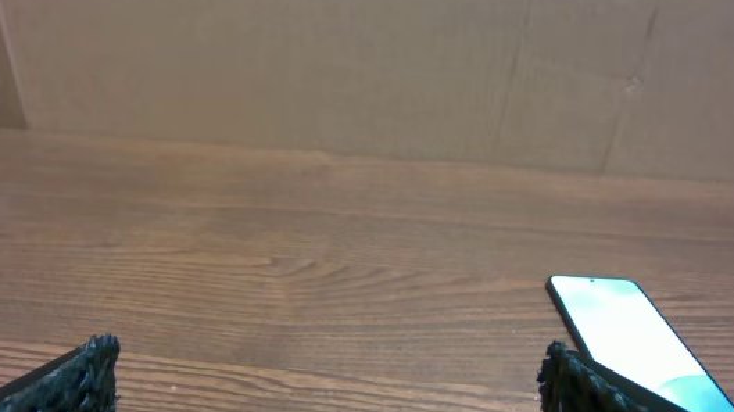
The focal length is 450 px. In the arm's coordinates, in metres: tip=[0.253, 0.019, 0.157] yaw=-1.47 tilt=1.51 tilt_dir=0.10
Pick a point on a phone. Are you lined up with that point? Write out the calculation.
Phone: pixel (625, 335)
Going straight down, the gripper lands: below the picture
Offset right in the picture ≈ 0.225 m
Offset up in the picture ≈ 0.174 m
Picture right, in the arm's axes = (cos(yaw), sin(yaw)) = (cos(-1.47), sin(-1.47)) = (0.101, -0.995)
Picture up, in the arm's axes = (-sin(yaw), cos(yaw)) = (0.995, 0.101)
Move = offset right × picture right + offset up × picture up = 0.225 × (0.101, -0.995) + 0.174 × (0.995, 0.101) = (0.196, -0.206) m
New position = tip + move = (0.253, 0.019) + (0.196, -0.206) = (0.449, -0.187) m
Length of the move = √(0.196² + (-0.206)²) = 0.284 m
Lined up (within 0.02 m)? 0.284 ≥ 0.02, so no
